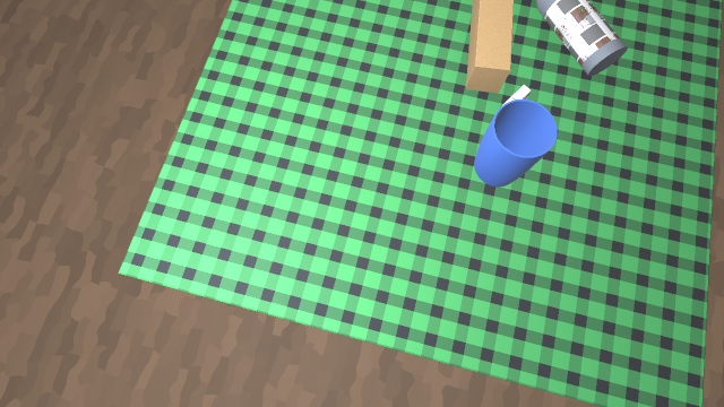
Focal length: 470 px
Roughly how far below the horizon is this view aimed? 73 degrees.
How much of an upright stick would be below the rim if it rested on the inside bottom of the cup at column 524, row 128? 10.8 cm.
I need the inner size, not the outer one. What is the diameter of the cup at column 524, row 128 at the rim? 6.6 cm.
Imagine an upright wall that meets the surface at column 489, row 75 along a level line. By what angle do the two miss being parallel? 0 degrees.
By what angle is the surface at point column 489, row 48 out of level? 0 degrees.
